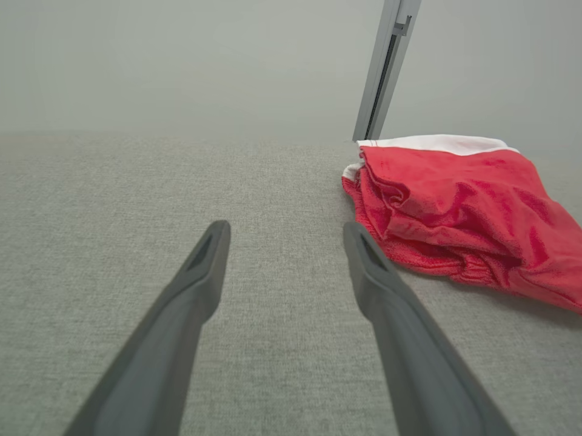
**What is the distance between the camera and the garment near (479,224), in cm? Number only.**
17.6

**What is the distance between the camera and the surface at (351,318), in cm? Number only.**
17.2

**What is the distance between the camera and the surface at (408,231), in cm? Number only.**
18.3

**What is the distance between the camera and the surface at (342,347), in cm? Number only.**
15.9

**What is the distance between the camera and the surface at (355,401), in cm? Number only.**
14.1

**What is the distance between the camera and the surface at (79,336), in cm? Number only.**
15.2

